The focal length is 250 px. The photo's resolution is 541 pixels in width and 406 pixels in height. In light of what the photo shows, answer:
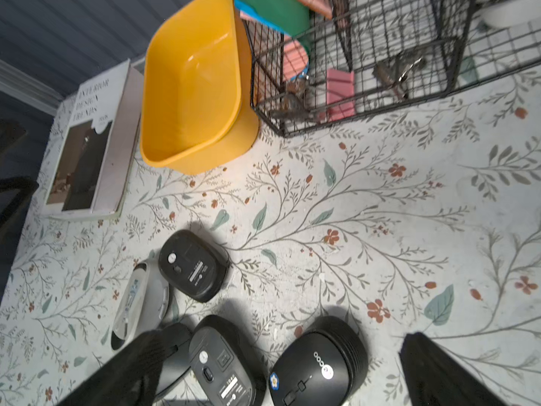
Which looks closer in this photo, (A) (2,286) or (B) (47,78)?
(A) (2,286)

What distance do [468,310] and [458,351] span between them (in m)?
0.03

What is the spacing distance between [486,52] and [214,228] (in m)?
0.35

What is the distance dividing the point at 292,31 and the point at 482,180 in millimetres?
234

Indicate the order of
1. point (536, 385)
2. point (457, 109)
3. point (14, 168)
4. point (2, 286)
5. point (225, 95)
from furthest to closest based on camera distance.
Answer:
1. point (14, 168)
2. point (2, 286)
3. point (225, 95)
4. point (457, 109)
5. point (536, 385)

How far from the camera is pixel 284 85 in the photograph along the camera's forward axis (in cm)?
33.5

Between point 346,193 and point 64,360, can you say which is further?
point 64,360

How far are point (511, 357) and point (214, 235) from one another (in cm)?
30.6

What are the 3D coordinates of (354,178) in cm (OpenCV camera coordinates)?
(9.2, -2.5, 26.9)

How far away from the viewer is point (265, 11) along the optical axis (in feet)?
0.84

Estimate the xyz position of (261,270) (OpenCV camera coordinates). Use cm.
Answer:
(-0.9, 7.3, 29.4)

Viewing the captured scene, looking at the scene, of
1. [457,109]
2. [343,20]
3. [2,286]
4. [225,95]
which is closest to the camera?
[457,109]

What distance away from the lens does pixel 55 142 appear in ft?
2.08

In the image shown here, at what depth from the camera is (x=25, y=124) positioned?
659 millimetres

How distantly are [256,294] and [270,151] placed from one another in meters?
0.17

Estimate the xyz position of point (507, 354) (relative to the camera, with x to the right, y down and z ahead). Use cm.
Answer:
(17.7, 10.6, 18.0)

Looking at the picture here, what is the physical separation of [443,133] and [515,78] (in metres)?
0.07

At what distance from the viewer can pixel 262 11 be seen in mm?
253

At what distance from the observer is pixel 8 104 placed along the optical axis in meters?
0.64

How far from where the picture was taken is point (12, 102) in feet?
2.11

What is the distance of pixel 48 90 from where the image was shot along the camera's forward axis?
2.253 feet

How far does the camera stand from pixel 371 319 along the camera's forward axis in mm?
229

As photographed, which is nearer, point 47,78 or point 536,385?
point 536,385
